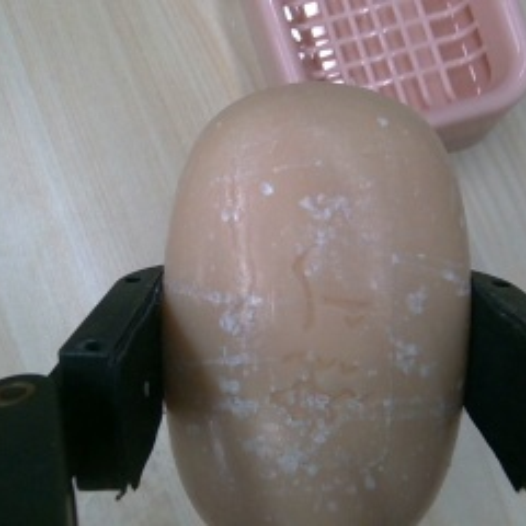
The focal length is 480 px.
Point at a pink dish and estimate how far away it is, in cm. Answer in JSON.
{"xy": [439, 53], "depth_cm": 17.8}
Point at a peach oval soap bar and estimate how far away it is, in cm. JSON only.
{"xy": [316, 279], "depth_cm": 6.8}
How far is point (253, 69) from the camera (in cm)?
19.3
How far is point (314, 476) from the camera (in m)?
0.070
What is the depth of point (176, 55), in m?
0.194
